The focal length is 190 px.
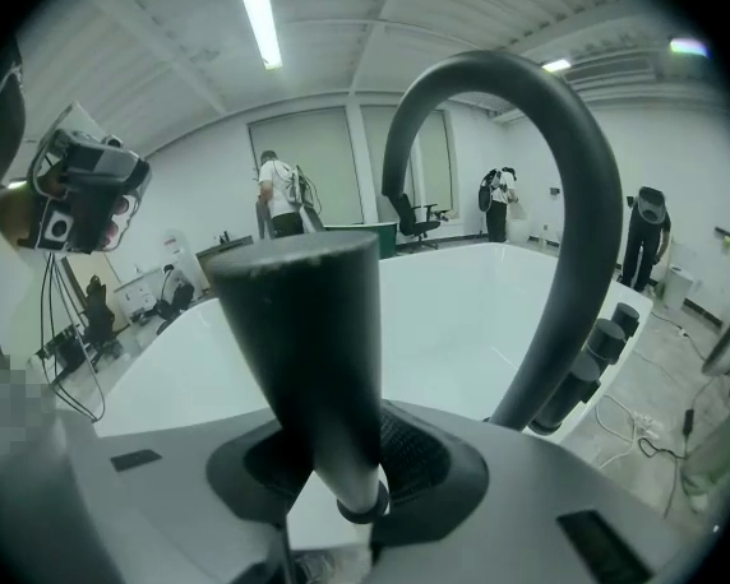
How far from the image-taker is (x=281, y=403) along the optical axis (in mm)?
58

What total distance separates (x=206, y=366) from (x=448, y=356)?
0.969m

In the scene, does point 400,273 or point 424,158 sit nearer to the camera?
point 400,273

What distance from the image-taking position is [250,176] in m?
2.324

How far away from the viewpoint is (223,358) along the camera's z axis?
0.589 meters

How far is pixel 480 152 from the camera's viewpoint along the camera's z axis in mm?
2861

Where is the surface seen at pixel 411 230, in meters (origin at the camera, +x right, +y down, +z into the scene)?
(0.716, -0.952, 2.886)

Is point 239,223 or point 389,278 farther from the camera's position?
point 239,223

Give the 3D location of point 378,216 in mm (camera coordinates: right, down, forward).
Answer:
(229, -1264, 3121)

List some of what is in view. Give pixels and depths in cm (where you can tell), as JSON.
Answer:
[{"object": "white bathtub", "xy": [446, 320], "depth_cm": 81.7}, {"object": "knobs", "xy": [604, 347]}, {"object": "curved black spout", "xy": [590, 231]}]

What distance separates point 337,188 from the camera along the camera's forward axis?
108.85 inches

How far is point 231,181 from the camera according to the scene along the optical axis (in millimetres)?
2257

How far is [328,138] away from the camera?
8.007 feet

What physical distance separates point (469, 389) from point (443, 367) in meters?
0.145

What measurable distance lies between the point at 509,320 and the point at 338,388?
35.90 inches

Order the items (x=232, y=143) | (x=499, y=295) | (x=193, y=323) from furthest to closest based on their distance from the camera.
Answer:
(x=232, y=143)
(x=499, y=295)
(x=193, y=323)

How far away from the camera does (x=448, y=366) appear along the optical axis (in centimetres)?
75.2

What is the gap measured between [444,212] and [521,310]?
3.033 meters
